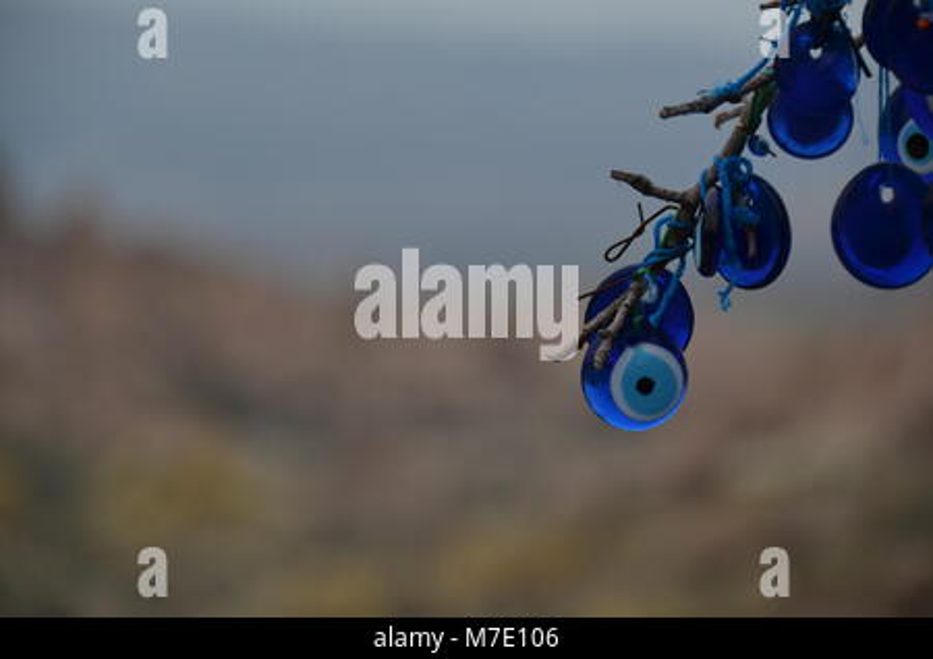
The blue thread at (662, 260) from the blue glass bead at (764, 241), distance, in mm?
49 millimeters
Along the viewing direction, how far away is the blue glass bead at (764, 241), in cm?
77.2 centimeters
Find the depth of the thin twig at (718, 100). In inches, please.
30.1 inches
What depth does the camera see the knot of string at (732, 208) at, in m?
0.765 meters
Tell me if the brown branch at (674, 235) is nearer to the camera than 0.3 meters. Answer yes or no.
no
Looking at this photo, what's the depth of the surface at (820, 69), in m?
0.743 meters
